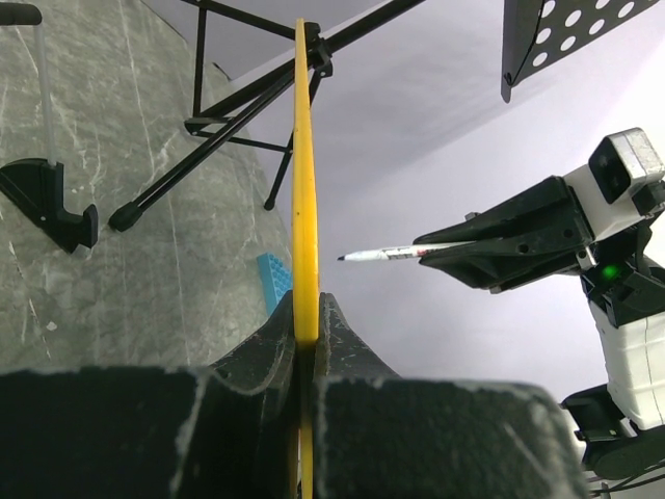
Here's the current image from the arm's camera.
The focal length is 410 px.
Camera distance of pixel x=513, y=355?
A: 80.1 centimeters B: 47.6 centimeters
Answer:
A
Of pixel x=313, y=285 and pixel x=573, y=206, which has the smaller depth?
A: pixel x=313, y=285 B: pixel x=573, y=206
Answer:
A
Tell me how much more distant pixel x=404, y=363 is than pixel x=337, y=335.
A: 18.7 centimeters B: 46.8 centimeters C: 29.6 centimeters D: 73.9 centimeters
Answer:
D
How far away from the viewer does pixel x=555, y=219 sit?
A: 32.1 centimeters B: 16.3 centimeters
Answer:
A
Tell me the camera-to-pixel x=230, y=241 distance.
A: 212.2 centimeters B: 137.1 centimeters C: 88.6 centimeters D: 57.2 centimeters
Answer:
D
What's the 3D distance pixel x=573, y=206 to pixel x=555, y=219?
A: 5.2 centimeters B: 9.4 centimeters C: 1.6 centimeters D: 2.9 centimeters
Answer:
C
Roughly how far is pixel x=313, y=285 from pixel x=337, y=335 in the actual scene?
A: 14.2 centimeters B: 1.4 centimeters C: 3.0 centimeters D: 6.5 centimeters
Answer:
B
